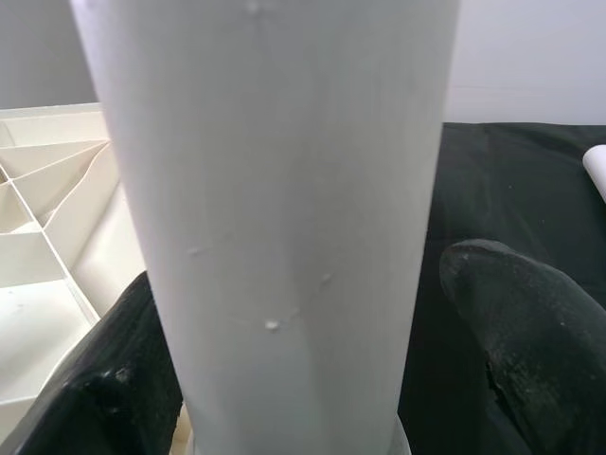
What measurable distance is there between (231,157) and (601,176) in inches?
17.81

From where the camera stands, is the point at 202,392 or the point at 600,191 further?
the point at 600,191

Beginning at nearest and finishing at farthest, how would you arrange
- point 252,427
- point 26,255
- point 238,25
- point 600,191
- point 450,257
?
point 238,25, point 252,427, point 450,257, point 26,255, point 600,191

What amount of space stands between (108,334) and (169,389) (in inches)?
0.55

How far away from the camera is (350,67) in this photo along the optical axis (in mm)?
44

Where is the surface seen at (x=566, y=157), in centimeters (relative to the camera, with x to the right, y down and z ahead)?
(28.3, -7.0, 40.9)

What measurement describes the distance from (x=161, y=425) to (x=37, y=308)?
0.643ft

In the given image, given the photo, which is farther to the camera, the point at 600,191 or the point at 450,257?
the point at 600,191

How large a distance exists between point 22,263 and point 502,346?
0.879 ft

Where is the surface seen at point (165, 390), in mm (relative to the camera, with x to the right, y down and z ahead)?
(-23, 28, 65)

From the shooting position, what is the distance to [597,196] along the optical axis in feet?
1.186

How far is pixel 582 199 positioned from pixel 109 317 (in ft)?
1.359

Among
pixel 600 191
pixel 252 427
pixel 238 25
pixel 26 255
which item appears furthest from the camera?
pixel 600 191

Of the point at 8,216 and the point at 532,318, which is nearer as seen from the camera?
the point at 532,318

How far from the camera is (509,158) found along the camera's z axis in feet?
1.332

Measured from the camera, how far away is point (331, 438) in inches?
2.48

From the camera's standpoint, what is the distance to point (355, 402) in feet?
0.201

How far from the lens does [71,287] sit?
0.739ft

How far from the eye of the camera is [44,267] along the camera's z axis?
23.8 cm

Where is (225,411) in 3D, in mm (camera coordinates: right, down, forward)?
(-13, 31, 62)

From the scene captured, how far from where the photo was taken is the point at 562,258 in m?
0.273

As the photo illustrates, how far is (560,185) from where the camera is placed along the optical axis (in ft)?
1.227

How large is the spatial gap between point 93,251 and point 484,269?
0.254 metres
